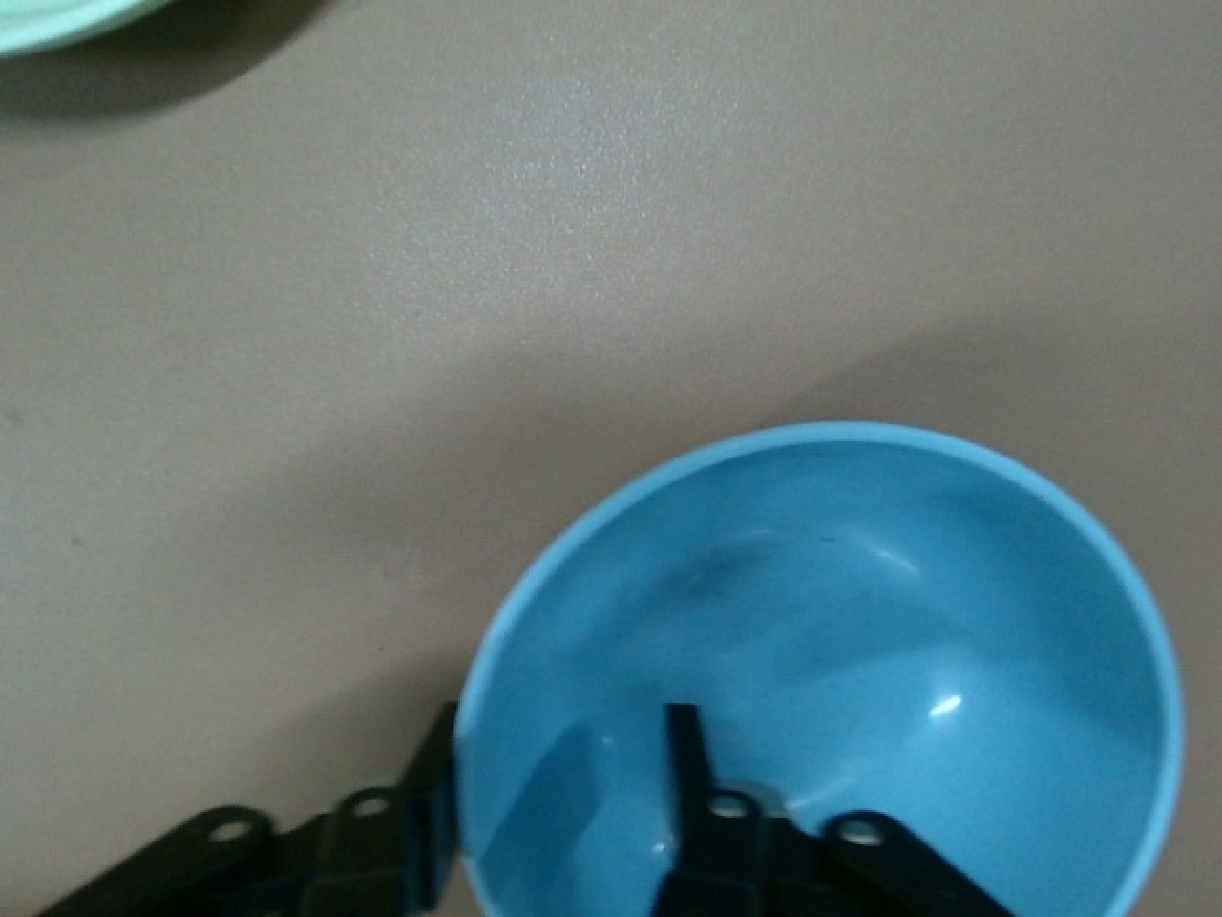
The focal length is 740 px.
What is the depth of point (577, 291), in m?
0.168
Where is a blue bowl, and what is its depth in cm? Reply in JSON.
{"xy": [905, 631], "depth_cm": 16.9}
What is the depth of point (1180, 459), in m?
0.179
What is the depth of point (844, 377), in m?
0.173
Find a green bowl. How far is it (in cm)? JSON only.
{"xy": [35, 37], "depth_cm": 13.4}
